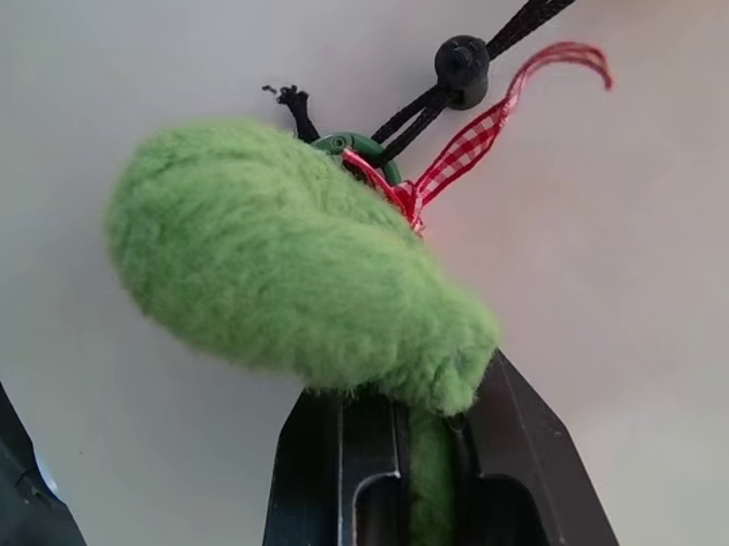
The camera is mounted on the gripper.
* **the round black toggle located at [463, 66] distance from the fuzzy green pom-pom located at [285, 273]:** 5.7 cm
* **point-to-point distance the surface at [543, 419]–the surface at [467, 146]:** 5.6 cm
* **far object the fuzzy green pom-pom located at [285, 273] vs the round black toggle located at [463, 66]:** the round black toggle
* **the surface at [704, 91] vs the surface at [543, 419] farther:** the surface at [704, 91]
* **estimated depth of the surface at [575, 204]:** 10.0 cm
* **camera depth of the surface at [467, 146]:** 10.3 cm
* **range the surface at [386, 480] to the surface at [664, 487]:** 6.3 cm
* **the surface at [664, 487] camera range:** 9.4 cm
